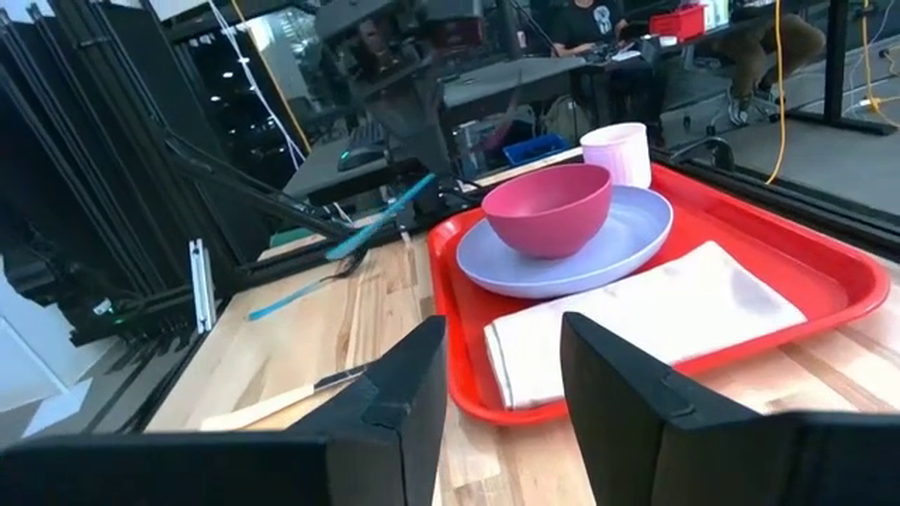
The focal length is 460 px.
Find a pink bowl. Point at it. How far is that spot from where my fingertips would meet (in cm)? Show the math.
Where the fingertips would meet: pixel (503, 332), depth ≈ 10.9 cm
Pink bowl: pixel (542, 194), depth ≈ 58.1 cm
Forward = object depth - fingertip depth = 58.1 - 10.9 = 47.2 cm
Right of the fingertips ≈ 9.5 cm
Down from the fingertips ≈ -9.4 cm
Total distance = √(forward² + right² + down²) = √(47.2² + 9.5² + (-9.4)²) = 49.1 cm
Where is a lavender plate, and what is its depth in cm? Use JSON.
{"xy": [639, 225], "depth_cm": 52.5}
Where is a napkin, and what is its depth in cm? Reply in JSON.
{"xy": [695, 307], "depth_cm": 38.3}
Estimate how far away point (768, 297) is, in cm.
35.5
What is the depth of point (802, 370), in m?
0.311
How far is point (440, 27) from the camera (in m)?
0.332
